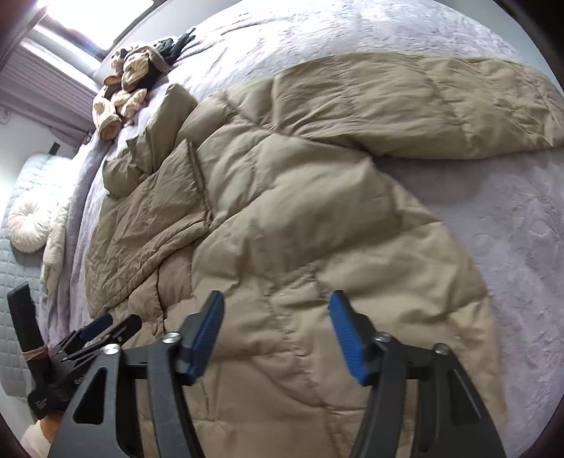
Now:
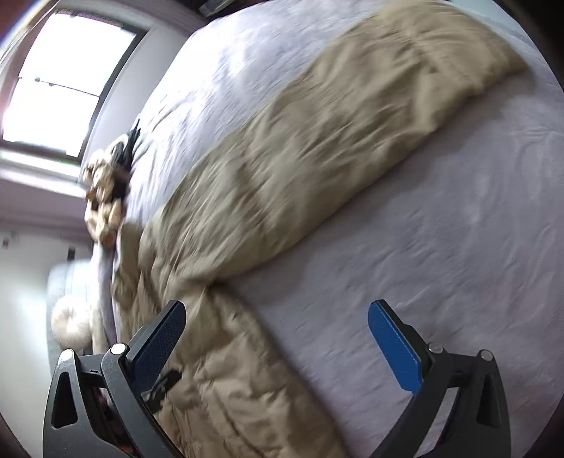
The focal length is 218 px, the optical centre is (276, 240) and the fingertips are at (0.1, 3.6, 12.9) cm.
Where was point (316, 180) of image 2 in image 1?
[507, 125]
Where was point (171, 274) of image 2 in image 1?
[276, 135]
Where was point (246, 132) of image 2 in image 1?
[419, 61]
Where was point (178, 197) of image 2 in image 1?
[315, 67]
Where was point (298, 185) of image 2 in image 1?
[496, 120]
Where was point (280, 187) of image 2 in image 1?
[480, 112]
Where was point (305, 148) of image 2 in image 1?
[494, 103]
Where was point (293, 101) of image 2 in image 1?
[467, 70]
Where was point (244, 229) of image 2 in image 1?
[445, 121]
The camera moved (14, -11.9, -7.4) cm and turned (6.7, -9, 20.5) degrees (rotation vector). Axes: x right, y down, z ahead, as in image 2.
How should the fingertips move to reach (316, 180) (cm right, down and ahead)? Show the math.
Same point in image 1: (507, 125)
Lens distortion: too large to triangulate
Depth by eye ≈ 14.7 cm
Right of the camera ≈ 2.8 cm
Down from the camera ≈ -4.2 cm
From the fingertips = (right, down, depth) − fingertips = (2.8, -4.2, 14.7) − (0.1, 3.6, 12.9) = (2.7, -7.8, 1.8) cm
Between the fingers? no
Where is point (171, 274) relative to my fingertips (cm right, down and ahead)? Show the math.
Same point in image 1: (276, 135)
Lens distortion: too large to triangulate
Depth by eye ≈ 27.0 cm
Right of the camera ≈ -14.3 cm
Down from the camera ≈ 4.6 cm
From the fingertips = (right, down, depth) − fingertips = (-14.3, 4.6, 27.0) − (0.1, 3.6, 12.9) = (-14.4, 1.0, 14.1) cm
Between the fingers? no
